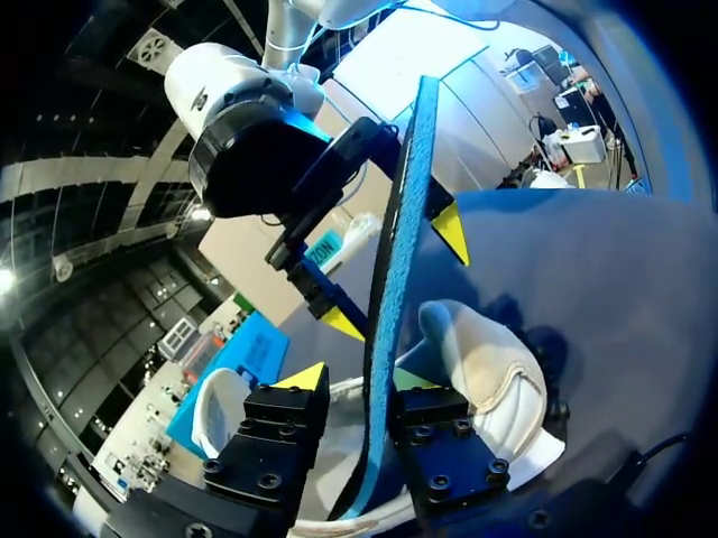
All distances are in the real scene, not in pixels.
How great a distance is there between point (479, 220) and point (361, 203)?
176.7 centimetres

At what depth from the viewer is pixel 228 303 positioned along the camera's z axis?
6.10m

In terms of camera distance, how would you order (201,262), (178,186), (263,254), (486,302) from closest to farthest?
(486,302) < (263,254) < (178,186) < (201,262)

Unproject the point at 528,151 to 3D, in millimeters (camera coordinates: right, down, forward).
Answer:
(1885, -1349, 1833)

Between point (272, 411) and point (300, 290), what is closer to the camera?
point (272, 411)

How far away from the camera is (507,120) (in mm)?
1706

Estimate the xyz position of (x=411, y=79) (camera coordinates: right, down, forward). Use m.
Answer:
(0.388, -1.408, 1.242)

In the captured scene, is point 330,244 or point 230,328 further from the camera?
point 230,328

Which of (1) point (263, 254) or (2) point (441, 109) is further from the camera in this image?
(1) point (263, 254)

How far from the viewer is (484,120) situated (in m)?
1.73

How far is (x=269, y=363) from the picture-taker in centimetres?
53.7

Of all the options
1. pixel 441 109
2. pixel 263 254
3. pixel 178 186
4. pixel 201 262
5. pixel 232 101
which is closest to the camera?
pixel 232 101

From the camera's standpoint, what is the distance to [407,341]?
28.2 cm

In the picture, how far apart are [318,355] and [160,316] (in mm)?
7495

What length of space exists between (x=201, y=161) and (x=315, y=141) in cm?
6.8

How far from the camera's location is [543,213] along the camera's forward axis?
0.23 metres

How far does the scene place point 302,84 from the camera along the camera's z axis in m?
0.23

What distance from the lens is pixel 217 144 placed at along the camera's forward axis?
82 millimetres

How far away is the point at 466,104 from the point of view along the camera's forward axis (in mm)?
1668

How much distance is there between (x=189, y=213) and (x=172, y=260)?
1705 millimetres

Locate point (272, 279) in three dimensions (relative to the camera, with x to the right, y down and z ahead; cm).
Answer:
(-92.1, 5.5, 245.4)

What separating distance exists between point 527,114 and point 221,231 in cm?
360.4

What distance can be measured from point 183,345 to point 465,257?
3.34 m
